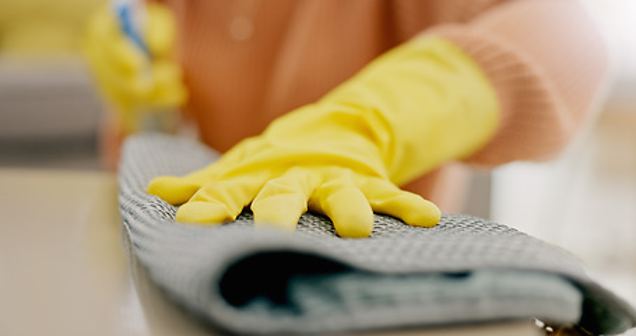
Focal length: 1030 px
Which of the two, the spot at [385, 269] or the yellow rubber glove located at [350, 147], is further from the camera? yellow rubber glove located at [350, 147]
What is the depth value of the spot at [543, 60] in centimeters? Digits only. 92.8
What's the distance to the spot at [481, 58] from the camera position in centimeters? Digits only. 86.4
What depth would a depth sensor at the camera report for the spot at [447, 66] in centimeters? Digits only. 84.6
